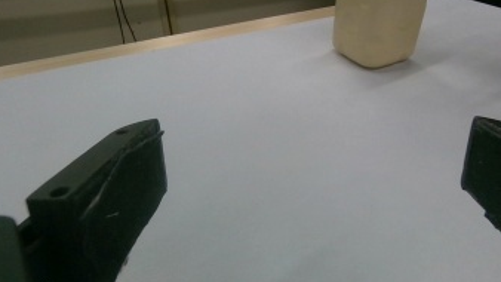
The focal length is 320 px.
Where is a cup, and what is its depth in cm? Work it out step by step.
Position in the image: (381, 11)
Endpoints: (336, 6), (423, 17)
Span in the image = sqrt((423 - 336)^2 + (17 - 6)^2) = 88 px
Physical span ≈ 9.7 cm
Depth = focal length * physical span / span in the image = 320 * 9.7 / 88 = 35.3 cm
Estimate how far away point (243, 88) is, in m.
0.34
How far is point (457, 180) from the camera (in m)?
0.23
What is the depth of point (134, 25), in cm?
138.6
